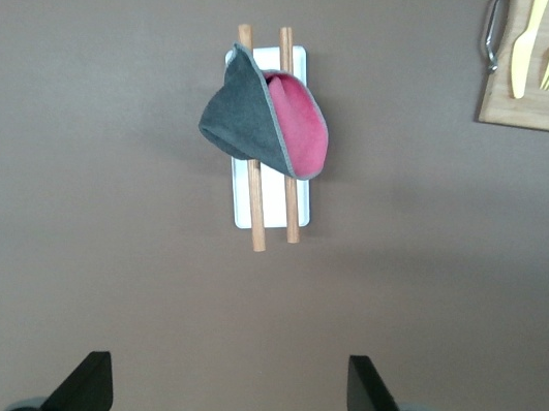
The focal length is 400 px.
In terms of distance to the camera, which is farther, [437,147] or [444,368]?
[444,368]

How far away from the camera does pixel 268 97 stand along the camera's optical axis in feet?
1.224

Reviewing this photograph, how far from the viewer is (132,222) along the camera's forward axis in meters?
0.581

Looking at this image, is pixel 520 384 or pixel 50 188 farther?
pixel 520 384

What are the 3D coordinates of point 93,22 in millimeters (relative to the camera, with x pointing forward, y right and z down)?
(537, -243, -246)

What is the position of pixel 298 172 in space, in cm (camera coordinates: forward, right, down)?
(43.0, 2.5, -3.4)

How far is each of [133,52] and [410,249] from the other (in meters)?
0.475

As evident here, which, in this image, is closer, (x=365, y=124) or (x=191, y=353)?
(x=365, y=124)

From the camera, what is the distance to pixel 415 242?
22.93 inches

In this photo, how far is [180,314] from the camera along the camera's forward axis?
60.4cm

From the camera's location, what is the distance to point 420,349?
23.97 inches

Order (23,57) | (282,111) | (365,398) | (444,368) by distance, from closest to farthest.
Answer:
(365,398) → (282,111) → (23,57) → (444,368)

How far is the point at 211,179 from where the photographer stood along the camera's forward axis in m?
0.570

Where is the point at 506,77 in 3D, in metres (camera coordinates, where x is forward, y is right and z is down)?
(0.532, 0.296, -0.163)

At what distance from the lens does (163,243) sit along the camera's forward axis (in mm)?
586

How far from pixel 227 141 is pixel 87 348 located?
17.24 inches

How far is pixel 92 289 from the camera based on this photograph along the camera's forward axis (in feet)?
1.964

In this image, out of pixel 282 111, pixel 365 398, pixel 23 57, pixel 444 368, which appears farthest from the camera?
pixel 444 368

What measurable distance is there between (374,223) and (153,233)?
32.2 centimetres

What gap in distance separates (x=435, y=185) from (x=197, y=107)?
347 millimetres

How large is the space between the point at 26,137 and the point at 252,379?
49.7 cm

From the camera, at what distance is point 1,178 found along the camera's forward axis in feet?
1.876

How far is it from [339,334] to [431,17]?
456 millimetres
